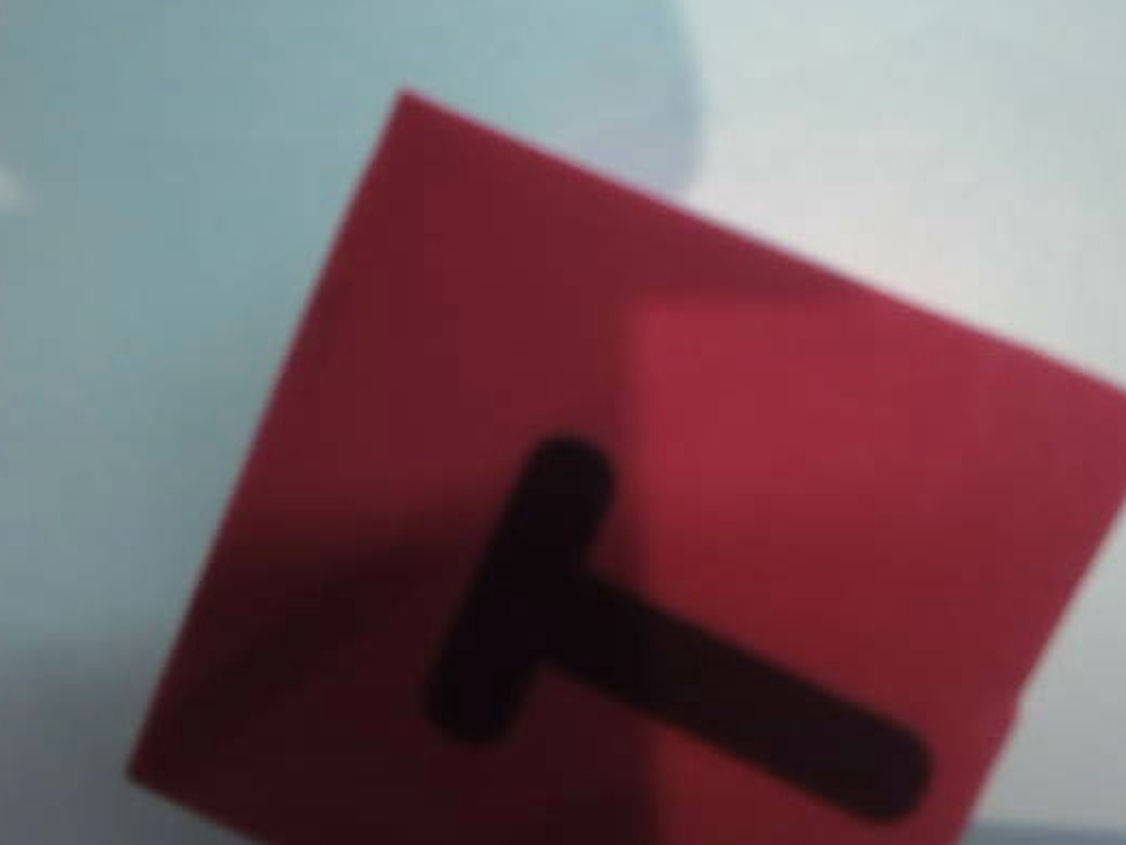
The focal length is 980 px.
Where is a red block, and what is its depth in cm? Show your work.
Location: (869, 490)
Opposite edges: (258, 436), (1000, 743)
Size in the image = √((1000 − 258)² + (743 − 436)²) = 803 px
True size ≈ 3.0 cm
Distance from the camera = focal length × true size ÷ size in the image = 980 × 3.0 ÷ 803 = 3.7 cm
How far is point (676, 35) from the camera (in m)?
0.106
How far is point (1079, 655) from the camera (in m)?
0.108
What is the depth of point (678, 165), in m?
0.108
